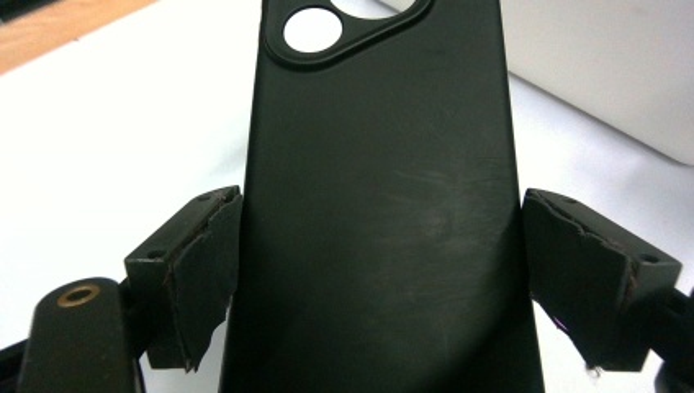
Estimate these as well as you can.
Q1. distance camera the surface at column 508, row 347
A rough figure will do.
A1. 8 centimetres

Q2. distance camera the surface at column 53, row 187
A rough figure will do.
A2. 19 centimetres

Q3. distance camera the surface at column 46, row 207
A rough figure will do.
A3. 19 centimetres

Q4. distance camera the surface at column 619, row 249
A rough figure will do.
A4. 6 centimetres

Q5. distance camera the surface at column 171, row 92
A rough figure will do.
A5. 23 centimetres

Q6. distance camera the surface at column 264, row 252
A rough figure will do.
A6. 8 centimetres

